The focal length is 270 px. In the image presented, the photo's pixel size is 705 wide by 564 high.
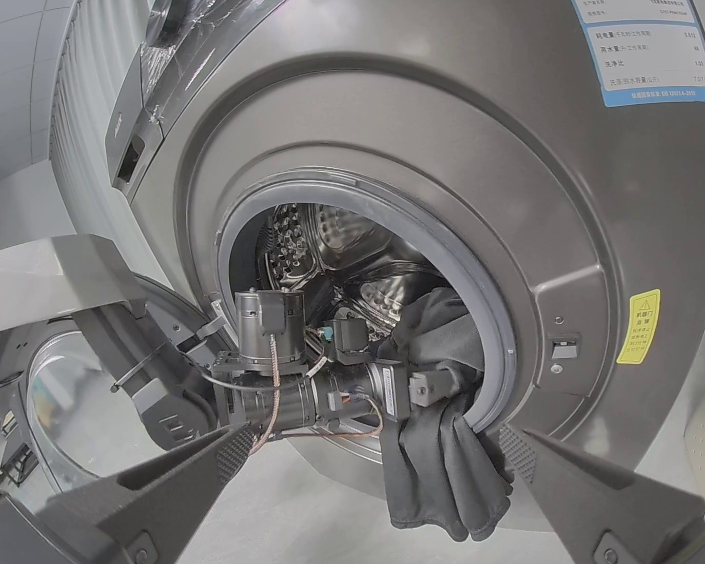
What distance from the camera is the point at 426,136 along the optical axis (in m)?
0.125

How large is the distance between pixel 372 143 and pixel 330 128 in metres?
0.029

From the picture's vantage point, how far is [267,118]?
0.533 ft

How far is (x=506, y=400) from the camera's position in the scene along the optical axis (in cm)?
18.1

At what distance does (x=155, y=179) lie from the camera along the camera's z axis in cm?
25.6

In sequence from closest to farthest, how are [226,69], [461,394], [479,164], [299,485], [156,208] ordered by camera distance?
[479,164]
[226,69]
[461,394]
[156,208]
[299,485]

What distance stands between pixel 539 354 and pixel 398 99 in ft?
0.589

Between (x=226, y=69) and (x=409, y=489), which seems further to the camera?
(x=409, y=489)

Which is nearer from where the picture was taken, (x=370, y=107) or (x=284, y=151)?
(x=370, y=107)

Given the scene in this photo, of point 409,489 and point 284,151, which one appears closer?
point 284,151

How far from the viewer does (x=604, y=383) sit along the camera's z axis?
0.129 meters

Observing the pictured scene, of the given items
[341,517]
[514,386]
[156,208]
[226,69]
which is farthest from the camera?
[341,517]

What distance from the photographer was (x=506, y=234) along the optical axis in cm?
13.1

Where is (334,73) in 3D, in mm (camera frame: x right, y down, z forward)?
(-12, -115, 125)

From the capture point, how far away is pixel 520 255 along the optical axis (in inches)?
5.22

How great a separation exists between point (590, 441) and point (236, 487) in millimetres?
868

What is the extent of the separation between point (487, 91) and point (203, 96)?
0.195 metres

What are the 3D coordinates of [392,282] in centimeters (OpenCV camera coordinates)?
(8.4, 0.0, 56.0)

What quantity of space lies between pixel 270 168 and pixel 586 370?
0.876 ft

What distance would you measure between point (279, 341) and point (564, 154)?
0.220 m

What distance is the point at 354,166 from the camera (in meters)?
0.156

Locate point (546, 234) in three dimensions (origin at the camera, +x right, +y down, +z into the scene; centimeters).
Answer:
(10.1, -2.6, 11.8)

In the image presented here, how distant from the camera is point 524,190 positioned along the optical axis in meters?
0.113
